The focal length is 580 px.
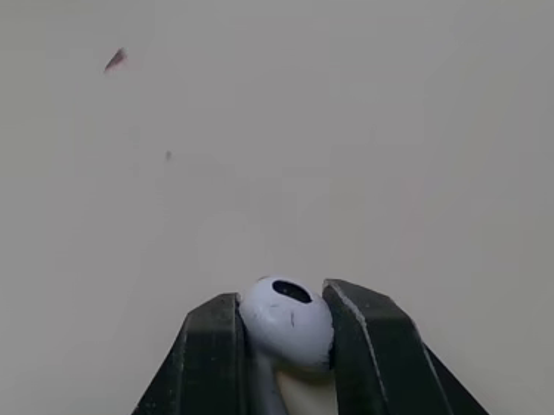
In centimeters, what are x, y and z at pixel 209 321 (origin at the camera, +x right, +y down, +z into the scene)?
(-0.9, 1.6, 7.9)

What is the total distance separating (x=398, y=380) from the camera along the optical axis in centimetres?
6.9

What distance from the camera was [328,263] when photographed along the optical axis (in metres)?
0.108

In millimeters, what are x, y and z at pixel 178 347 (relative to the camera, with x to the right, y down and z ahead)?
(-13, 18, 74)

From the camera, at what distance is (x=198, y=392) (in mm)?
67

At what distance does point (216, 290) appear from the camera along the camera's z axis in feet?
0.343

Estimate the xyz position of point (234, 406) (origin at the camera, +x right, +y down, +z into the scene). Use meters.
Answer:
(-0.005, 0.023, 0.065)

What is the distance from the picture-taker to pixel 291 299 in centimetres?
9.2

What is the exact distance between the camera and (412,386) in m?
0.068

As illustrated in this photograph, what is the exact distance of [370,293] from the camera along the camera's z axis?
0.302 feet

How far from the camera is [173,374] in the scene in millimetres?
70

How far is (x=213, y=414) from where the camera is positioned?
6.5 cm
